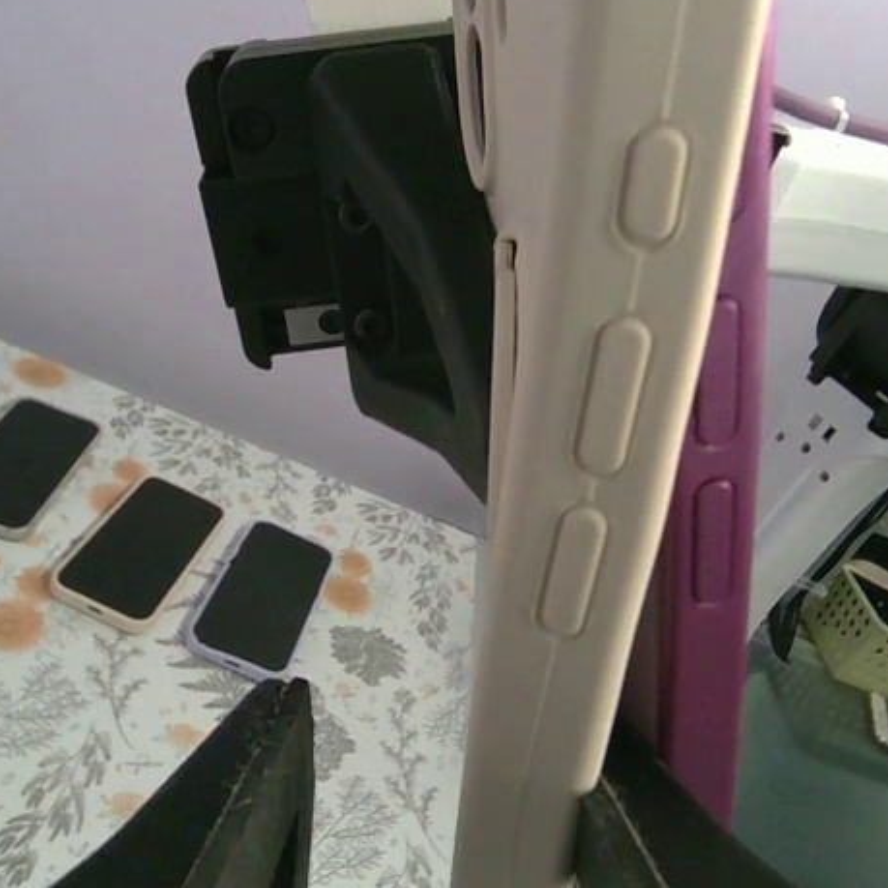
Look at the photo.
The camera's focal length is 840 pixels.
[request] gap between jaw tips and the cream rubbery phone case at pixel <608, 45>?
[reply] 7.4 cm
